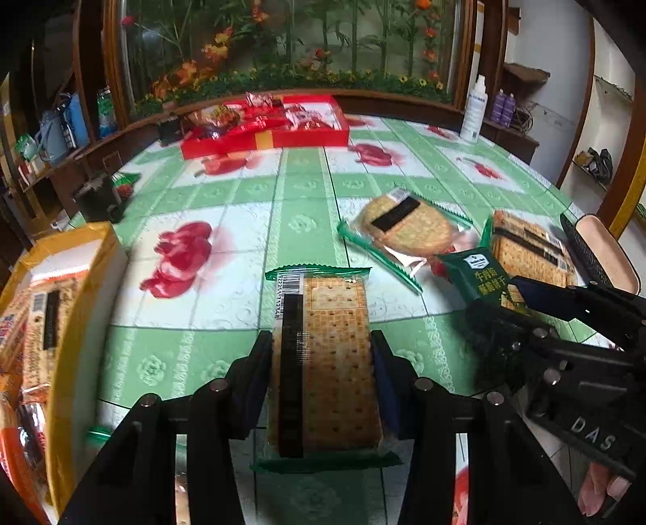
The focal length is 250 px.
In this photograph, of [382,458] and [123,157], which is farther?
[123,157]

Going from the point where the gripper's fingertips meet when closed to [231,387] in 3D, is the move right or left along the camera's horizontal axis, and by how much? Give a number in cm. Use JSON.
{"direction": "left", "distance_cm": 3.1}

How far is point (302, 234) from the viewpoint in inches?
7.94

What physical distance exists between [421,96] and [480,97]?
2.739 feet

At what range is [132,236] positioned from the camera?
0.666ft

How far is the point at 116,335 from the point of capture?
0.131 m

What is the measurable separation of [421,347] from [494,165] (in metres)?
0.441

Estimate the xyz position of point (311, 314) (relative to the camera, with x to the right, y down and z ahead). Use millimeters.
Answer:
(-5, 20, 118)

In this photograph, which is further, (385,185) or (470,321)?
(385,185)

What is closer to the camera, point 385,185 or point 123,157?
point 385,185

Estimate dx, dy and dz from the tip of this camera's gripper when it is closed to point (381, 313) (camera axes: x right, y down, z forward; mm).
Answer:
(38, -8, 22)

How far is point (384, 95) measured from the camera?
3.126ft

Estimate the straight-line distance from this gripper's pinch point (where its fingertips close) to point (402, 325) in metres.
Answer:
0.053

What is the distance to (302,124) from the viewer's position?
0.350 metres

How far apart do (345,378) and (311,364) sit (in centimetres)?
1.6

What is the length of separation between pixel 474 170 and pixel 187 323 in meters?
0.434

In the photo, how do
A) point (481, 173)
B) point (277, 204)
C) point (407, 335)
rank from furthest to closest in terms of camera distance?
1. point (481, 173)
2. point (277, 204)
3. point (407, 335)

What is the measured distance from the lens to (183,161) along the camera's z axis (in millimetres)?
323

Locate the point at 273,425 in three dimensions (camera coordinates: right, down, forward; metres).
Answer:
(-0.019, 0.062, 0.085)

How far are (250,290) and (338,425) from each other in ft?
0.349

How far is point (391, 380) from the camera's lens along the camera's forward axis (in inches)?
3.22

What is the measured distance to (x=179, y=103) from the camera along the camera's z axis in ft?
2.824

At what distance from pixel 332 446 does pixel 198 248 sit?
17.7 centimetres

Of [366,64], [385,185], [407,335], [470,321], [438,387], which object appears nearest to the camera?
[438,387]

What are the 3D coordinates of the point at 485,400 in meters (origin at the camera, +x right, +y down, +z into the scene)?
(0.056, 0.044, 0.063)

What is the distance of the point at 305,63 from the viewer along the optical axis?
2.858ft

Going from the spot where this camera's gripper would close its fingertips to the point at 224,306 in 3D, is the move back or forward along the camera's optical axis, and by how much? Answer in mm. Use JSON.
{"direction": "forward", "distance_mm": 23}
